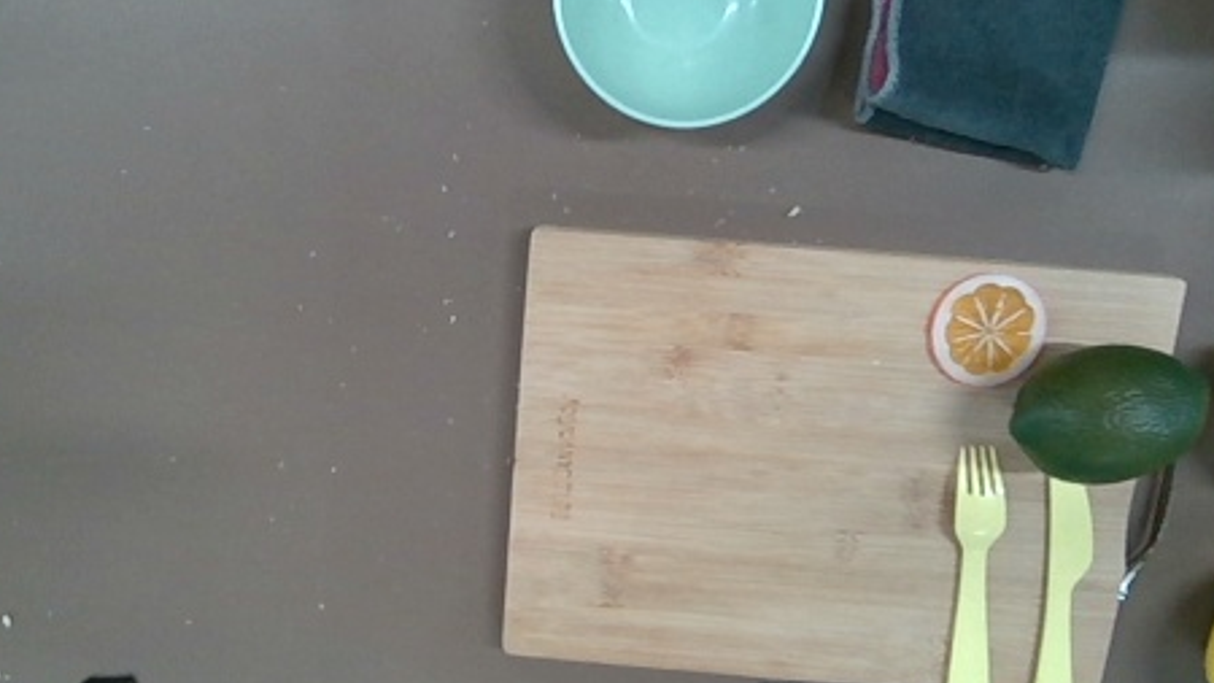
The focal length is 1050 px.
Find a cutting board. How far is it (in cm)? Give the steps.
Position in the image: (740, 462)
Edge pixels: (825, 681), (858, 253)
Span in the image = √((858 − 825)² + (681 − 253)²) = 429 px
True span ≈ 23.7 cm
Depth = focal length × true span ÷ span in the image = 1050 × 23.7 ÷ 429 = 58.0 cm
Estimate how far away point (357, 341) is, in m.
0.558
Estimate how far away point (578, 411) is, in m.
0.547
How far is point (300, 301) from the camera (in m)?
0.555
